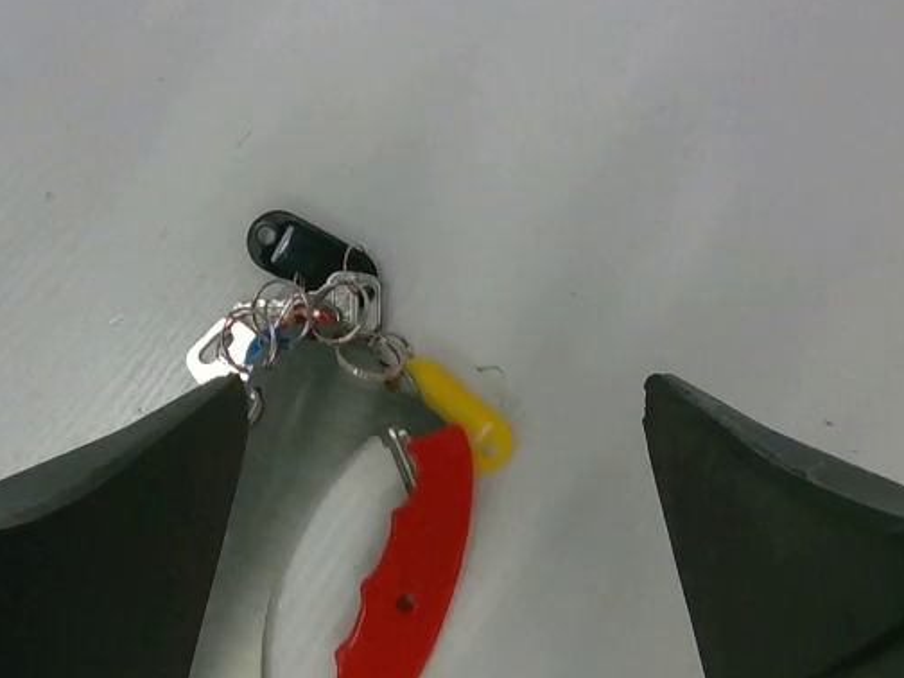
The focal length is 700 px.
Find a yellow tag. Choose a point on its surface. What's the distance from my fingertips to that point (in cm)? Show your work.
Where the fingertips would meet: pixel (445, 388), depth ~ 14.9 cm
Yellow tag: pixel (460, 406), depth ~ 23.5 cm
Ahead = object depth - fingertip depth = 23.5 - 14.9 = 8.6 cm
Right of the fingertips ~ 0.4 cm
Down from the fingertips ~ 1.6 cm
Straight-line distance = sqrt(ahead**2 + right**2 + down**2) = sqrt(8.6**2 + 0.4**2 + 1.6**2) = 8.8 cm
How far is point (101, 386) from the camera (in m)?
0.232
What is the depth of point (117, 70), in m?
0.252
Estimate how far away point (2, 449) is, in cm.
22.6
